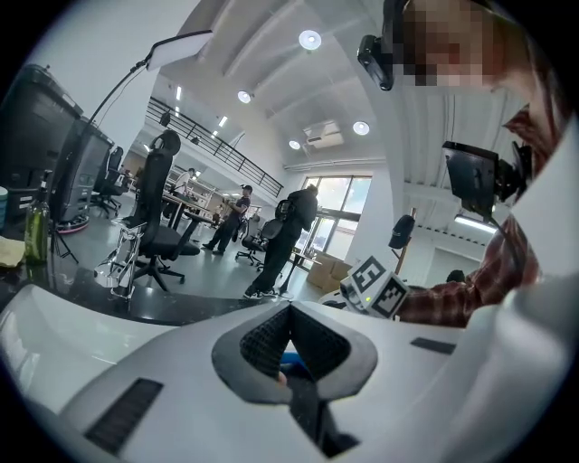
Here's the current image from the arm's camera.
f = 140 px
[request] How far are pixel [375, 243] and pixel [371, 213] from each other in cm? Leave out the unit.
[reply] 98
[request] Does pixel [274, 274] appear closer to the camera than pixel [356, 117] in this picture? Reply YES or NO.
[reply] YES
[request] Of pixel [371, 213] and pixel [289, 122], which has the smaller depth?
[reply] pixel [371, 213]
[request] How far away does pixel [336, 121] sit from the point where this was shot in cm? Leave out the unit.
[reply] 399
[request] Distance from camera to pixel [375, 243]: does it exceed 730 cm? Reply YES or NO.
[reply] NO
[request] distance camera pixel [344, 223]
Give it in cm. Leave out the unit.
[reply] 495
